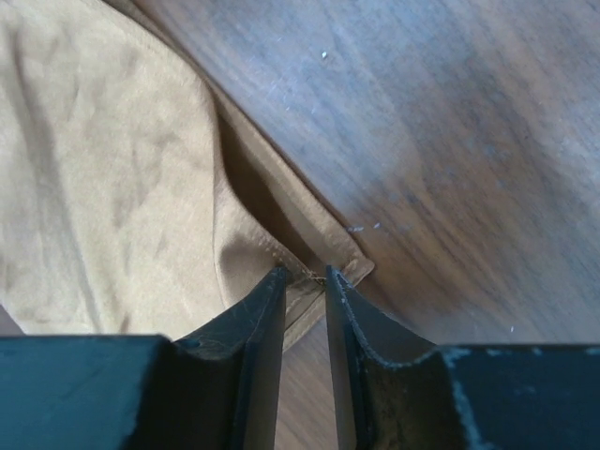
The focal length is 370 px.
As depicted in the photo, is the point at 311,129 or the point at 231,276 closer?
the point at 311,129

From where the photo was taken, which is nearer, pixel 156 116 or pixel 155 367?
pixel 155 367

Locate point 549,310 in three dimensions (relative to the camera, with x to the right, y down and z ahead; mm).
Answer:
(84, 28, 127)

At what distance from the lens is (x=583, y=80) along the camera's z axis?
0.105 metres

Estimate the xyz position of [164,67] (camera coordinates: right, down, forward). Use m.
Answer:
(-0.063, -0.072, 0.162)

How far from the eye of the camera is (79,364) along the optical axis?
0.107 ft

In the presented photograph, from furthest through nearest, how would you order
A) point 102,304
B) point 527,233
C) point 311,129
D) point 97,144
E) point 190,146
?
1. point 102,304
2. point 97,144
3. point 190,146
4. point 311,129
5. point 527,233

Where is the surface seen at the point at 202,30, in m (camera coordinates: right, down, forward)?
(-0.043, -0.082, 0.150)

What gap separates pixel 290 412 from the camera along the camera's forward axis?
195mm

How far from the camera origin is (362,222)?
0.146 meters

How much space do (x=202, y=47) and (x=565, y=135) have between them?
0.137 m

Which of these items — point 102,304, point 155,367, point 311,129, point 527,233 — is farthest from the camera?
point 102,304

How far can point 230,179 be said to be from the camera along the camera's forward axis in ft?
0.539

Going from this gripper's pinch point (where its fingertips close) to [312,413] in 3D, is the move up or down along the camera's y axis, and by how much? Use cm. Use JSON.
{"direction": "down", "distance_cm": 7.7}

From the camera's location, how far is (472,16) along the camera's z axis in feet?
0.364

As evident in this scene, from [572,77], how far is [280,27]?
97 millimetres

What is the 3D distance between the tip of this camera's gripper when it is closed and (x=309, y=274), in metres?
0.015

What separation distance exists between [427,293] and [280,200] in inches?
2.79

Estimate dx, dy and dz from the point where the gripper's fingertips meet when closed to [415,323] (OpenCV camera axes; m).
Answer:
(0.045, 0.020, 0.000)

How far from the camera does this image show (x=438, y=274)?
140mm

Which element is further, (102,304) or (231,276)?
(102,304)

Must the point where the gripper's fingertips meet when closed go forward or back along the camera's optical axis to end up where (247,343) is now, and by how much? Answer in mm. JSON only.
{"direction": "back", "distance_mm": 73}

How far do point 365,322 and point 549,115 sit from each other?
0.279 ft

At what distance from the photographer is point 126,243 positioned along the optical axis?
209mm

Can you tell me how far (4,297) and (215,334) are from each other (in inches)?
12.11

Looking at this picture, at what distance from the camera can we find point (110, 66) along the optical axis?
0.175 m

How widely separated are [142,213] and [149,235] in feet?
0.041
